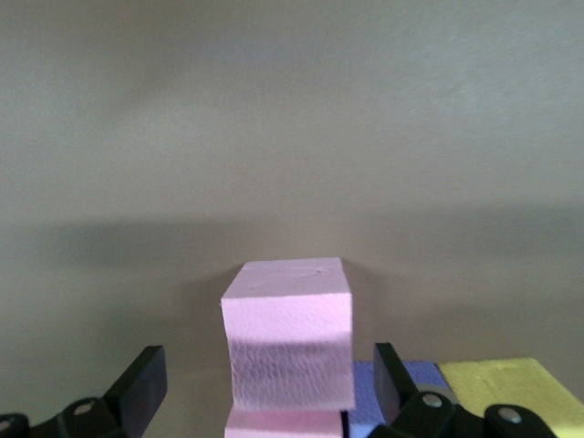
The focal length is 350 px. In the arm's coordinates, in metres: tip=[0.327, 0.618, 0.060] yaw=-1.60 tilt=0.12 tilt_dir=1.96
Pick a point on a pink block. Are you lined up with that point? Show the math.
Pink block: pixel (287, 343)
Where the gripper would land: (273, 342)
Error right in the picture: about 0.007 m
Error up in the picture: about 0.000 m
Picture right, in the arm's axes = (cos(yaw), sin(yaw)) = (cos(-1.60), sin(-1.60)) = (-0.029, -1.000)
Picture up, in the arm's axes = (-sin(yaw), cos(yaw)) = (1.000, -0.029)
Move = error right * picture right + error up * picture up = 0.007 * (-0.029, -1.000) + 0.000 * (1.000, -0.029) = (0.000, -0.007) m
Goal = tip + move = (0.327, 0.618) + (0.000, -0.007) = (0.327, 0.611) m
Distance to move = sqrt(0.000^2 + (-0.007)^2) = 0.007 m
Lined up (within 0.02 m)? 0.007 < 0.02, so yes
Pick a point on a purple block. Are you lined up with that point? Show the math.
Purple block: pixel (359, 378)
Where the gripper would land: (273, 342)
Error right in the picture: about 0.045 m
Error up in the picture: about -0.041 m
Picture right, in the arm's axes = (cos(yaw), sin(yaw)) = (cos(-1.60), sin(-1.60)) = (-0.029, -1.000)
Picture up, in the arm's axes = (-sin(yaw), cos(yaw)) = (1.000, -0.029)
Move = error right * picture right + error up * picture up = 0.045 * (-0.029, -1.000) + (-0.041) * (1.000, -0.029) = (-0.042, -0.044) m
Goal = tip + move = (0.327, 0.618) + (-0.042, -0.044) = (0.285, 0.574) m
Distance to move = sqrt((-0.042)^2 + (-0.044)^2) = 0.061 m
Lined up (within 0.02 m)? 0.061 >= 0.02, so no
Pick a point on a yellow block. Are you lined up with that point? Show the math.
Yellow block: pixel (510, 388)
Where the gripper would land: (273, 342)
Error right in the picture: about 0.129 m
Error up in the picture: about -0.040 m
Picture right, in the arm's axes = (cos(yaw), sin(yaw)) = (cos(-1.60), sin(-1.60)) = (-0.029, -1.000)
Picture up, in the arm's axes = (-sin(yaw), cos(yaw)) = (1.000, -0.029)
Move = error right * picture right + error up * picture up = 0.129 * (-0.029, -1.000) + (-0.040) * (1.000, -0.029) = (-0.044, -0.128) m
Goal = tip + move = (0.327, 0.618) + (-0.044, -0.128) = (0.283, 0.490) m
Distance to move = sqrt((-0.044)^2 + (-0.128)^2) = 0.135 m
Lined up (within 0.02 m)? 0.135 >= 0.02, so no
